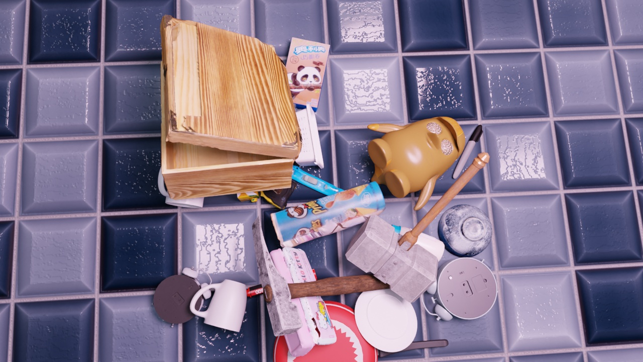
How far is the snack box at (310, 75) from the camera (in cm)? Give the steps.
Edge pixels: (311, 41), (297, 107)
Actual size parallel to the image plane ~ 15.0 cm
Apparent size = sqrt((311 - 297)**2 + (107 - 41)**2) = 67 px
Focal length ~ 460 px
Depth = focal length * actual size / apparent size = 460 * 15.0 / 67 = 103.0 cm
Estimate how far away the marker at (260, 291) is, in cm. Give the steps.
Edge pixels: (246, 293), (315, 273)
Actual size parallel to the image plane ~ 14.8 cm
Apparent size = sqrt((315 - 246)**2 + (293 - 273)**2) = 72 px
Depth = focal length * actual size / apparent size = 460 * 14.8 / 72 = 94.6 cm
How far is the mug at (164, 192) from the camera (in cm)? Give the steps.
Edge pixels: (157, 178), (202, 207)
Actual size parallel to the image plane ~ 10.8 cm
Apparent size = sqrt((202 - 157)**2 + (207 - 178)**2) = 54 px
Depth = focal length * actual size / apparent size = 460 * 10.8 / 54 = 92.0 cm
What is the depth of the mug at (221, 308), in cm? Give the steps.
Edge pixels: (189, 305), (246, 305)
Actual size parallel to the image plane ~ 11.1 cm
Apparent size = 246 - 189 = 57 px
Depth = focal length * actual size / apparent size = 460 * 11.1 / 57 = 89.6 cm
